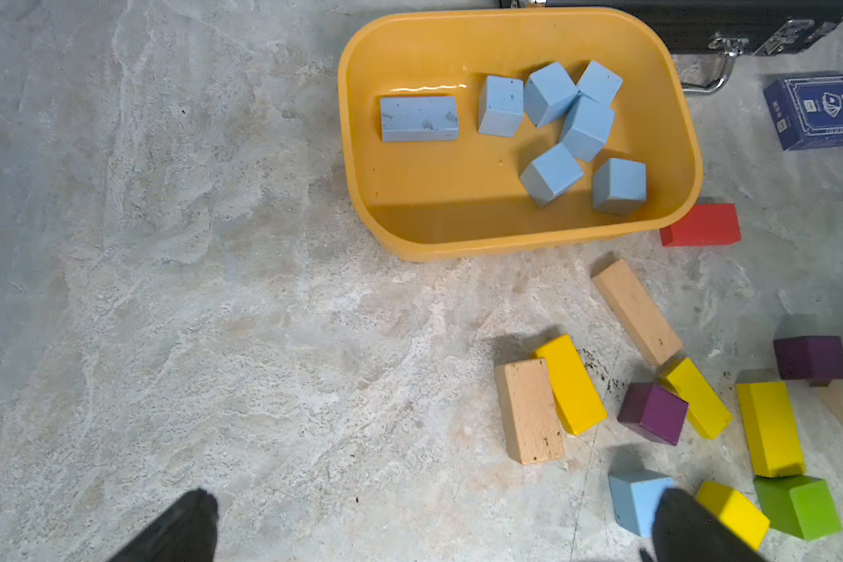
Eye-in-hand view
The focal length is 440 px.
Q: how far are the fingertips from the yellow tray at pixel (520, 16)? Use centimetres. Roughly is fine. Just the number.
32
